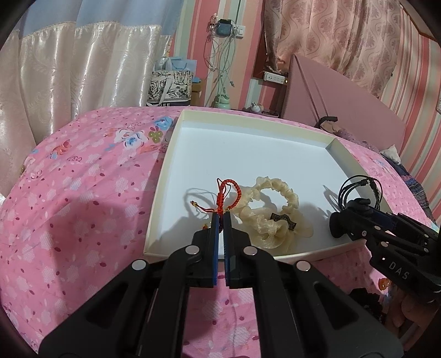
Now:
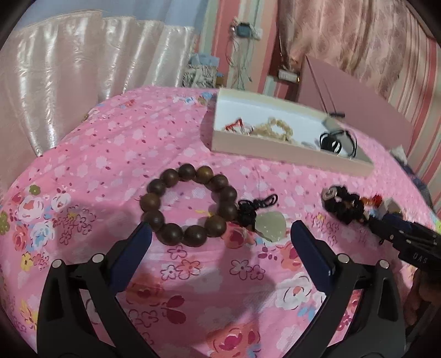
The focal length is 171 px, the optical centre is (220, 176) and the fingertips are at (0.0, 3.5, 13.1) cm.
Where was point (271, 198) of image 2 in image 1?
out of view
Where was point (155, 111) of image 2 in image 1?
[85, 167]
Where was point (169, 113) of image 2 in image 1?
[100, 174]
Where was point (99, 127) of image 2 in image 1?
[20, 204]
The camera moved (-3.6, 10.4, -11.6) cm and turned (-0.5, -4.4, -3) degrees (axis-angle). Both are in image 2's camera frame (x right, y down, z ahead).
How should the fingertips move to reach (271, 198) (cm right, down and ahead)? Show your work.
Same point in image 1: out of view, so can't triangulate
Depth by eye ~ 17.8 cm
Right of the camera ~ 5.5 cm
Down from the camera ~ 2.4 cm
Offset = (right, down, depth) - fingertips = (5.5, 2.4, 17.8) - (0.0, 3.5, 13.1) = (5.5, -1.1, 4.7) cm
Between the fingers? no
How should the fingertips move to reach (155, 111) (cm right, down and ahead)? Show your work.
Same point in image 1: (85, 167)
Lens distortion: too large to triangulate
Depth by eye ~ 29.3 cm
Right of the camera ~ -12.3 cm
Down from the camera ~ -12.4 cm
Offset = (right, down, depth) - fingertips = (-12.3, -12.4, 29.3) - (0.0, 3.5, 13.1) = (-12.3, -15.9, 16.2) cm
Between the fingers? no
